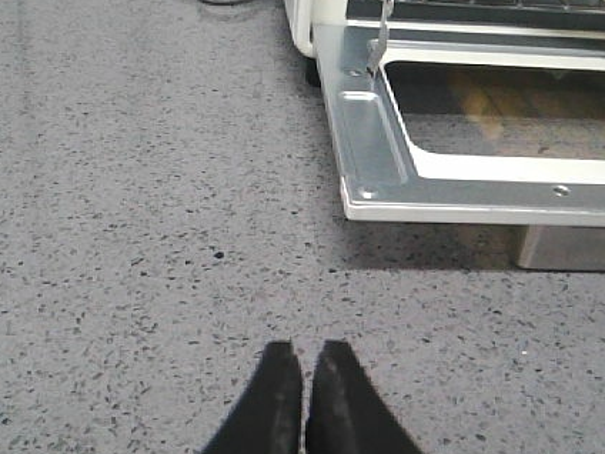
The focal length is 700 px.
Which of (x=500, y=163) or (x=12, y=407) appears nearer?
(x=12, y=407)

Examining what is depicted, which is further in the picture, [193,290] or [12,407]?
[193,290]

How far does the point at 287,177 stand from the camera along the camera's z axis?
331 millimetres

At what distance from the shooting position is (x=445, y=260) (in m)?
0.289

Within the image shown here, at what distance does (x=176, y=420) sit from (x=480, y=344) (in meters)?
0.108

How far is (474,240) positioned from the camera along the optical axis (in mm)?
301

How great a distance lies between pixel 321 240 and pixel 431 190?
0.054 metres

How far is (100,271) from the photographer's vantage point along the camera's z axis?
0.268 m

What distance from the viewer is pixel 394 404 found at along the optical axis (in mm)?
228

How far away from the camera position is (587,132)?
0.388 meters

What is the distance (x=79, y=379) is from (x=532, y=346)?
0.155 m

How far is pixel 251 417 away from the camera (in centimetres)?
8.8

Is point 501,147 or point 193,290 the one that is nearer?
point 193,290

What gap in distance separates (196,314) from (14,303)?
63mm

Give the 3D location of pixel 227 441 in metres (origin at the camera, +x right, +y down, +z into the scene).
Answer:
(-0.009, 0.025, 0.083)

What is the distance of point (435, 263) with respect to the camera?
0.942 feet

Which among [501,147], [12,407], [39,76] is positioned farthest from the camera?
[39,76]

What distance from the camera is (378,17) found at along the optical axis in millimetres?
380

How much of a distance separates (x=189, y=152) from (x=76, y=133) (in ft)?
0.188

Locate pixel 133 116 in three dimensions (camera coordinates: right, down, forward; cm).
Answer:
(-8.8, -5.8, 36.7)

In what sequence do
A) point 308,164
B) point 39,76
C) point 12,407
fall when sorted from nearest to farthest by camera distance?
point 12,407 < point 308,164 < point 39,76

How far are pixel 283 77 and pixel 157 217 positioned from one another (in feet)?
0.519

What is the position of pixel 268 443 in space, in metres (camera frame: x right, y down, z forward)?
(-0.004, 0.025, 0.082)
